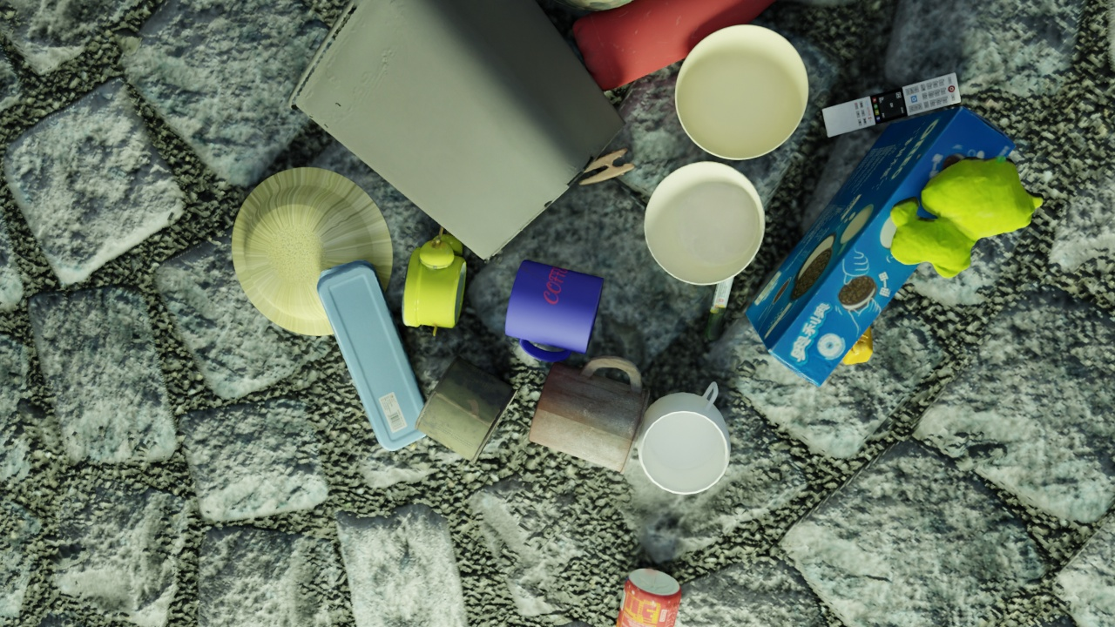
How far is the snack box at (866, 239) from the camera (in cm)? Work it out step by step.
Opposite edges: (970, 110), (772, 356)
Actual span ≈ 28.0 cm
Span in the image = √((970 - 772)² + (356 - 110)²) = 316 px
Focal length ≈ 800 px
Distance from the camera = focal length × actual span / span in the image = 800 × 28.0 / 316 = 70.9 cm
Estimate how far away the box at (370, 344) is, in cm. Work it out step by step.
Opposite edges: (340, 265), (408, 445)
Actual span ≈ 20.7 cm
Span in the image = √((408 - 340)² + (445 - 265)²) = 192 px
Distance from the camera = focal length × actual span / span in the image = 800 × 20.7 / 192 = 86.2 cm
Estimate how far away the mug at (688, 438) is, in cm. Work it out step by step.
Opposite edges: (682, 392), (682, 495)
Actual span ≈ 10.6 cm
Span in the image = 495 - 392 = 103 px
Distance from the camera = focal length × actual span / span in the image = 800 × 10.6 / 103 = 82.3 cm
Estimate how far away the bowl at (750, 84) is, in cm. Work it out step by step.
Opposite edges: (739, 25), (739, 160)
Actual span ≈ 12.9 cm
Span in the image = 160 - 25 = 135 px
Distance from the camera = focal length × actual span / span in the image = 800 × 12.9 / 135 = 76.4 cm
